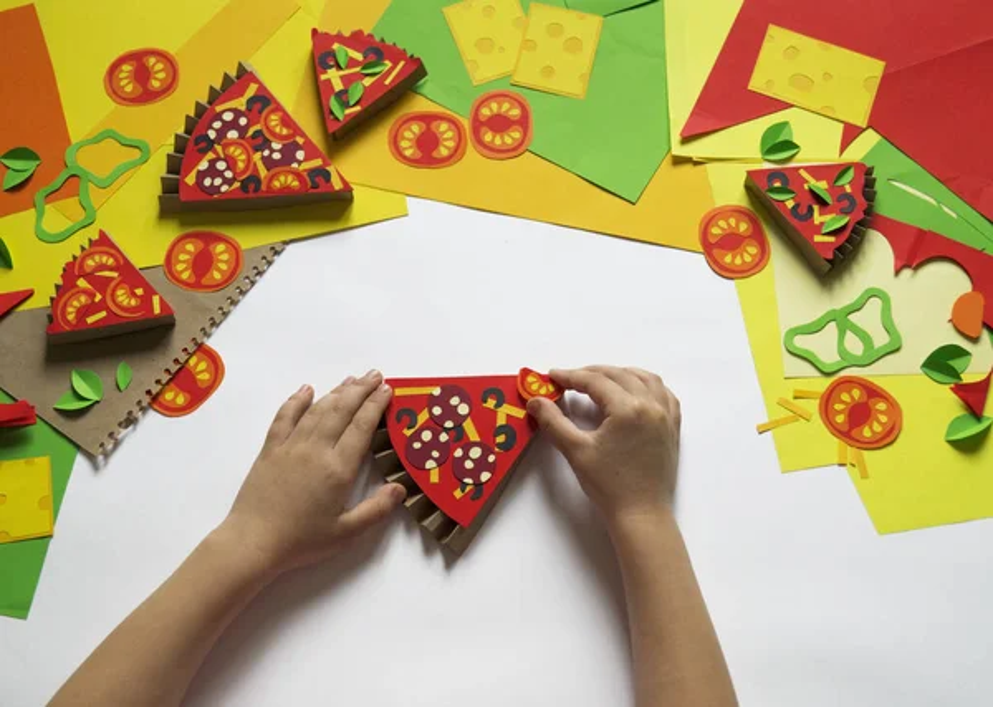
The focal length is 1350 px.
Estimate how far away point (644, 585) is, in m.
0.786
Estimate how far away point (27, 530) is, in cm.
82.0
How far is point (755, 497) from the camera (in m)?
0.839
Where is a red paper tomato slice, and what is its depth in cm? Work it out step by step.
Location: (861, 413)
Endpoints: (823, 394), (899, 432)
Apparent size = √((899 - 823)² + (432 - 394)²) = 85 px
Physical size ≈ 5.4 cm
Distance from the camera = focal length × physical size / apparent size = 1350 × 5.4 / 85 = 85.8 cm
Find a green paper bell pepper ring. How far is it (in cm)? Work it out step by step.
Location: (85, 182)
Endpoints: (35, 234), (129, 138)
Apparent size = √((129 - 35)² + (234 - 138)²) = 134 px
Physical size ≈ 9.0 cm
Distance from the camera = focal length × physical size / apparent size = 1350 × 9.0 / 134 = 90.7 cm
